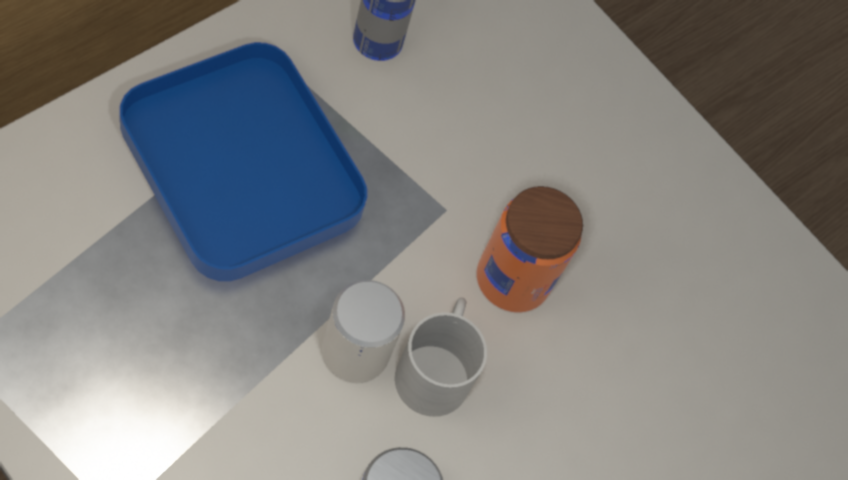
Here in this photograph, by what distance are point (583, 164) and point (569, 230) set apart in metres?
0.235

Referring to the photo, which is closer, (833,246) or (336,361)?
(336,361)

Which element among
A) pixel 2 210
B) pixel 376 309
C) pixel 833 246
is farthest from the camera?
pixel 833 246

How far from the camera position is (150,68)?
1.587 meters

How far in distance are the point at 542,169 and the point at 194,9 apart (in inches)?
31.36

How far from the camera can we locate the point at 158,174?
5.001ft

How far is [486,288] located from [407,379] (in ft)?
0.518

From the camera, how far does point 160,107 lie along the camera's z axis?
156.2 centimetres

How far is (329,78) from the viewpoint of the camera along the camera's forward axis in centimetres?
162.3

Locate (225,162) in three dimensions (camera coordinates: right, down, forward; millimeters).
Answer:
(-225, -88, 1546)

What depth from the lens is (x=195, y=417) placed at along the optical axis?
4.630 ft

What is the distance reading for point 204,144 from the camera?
1551 millimetres

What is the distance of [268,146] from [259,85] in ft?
0.271

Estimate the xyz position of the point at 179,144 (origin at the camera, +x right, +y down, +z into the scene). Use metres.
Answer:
(-0.277, -0.108, 1.545)

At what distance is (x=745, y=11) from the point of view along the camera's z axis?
2.979 m

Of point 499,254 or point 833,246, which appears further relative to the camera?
point 833,246

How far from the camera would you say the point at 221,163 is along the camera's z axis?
154.4cm
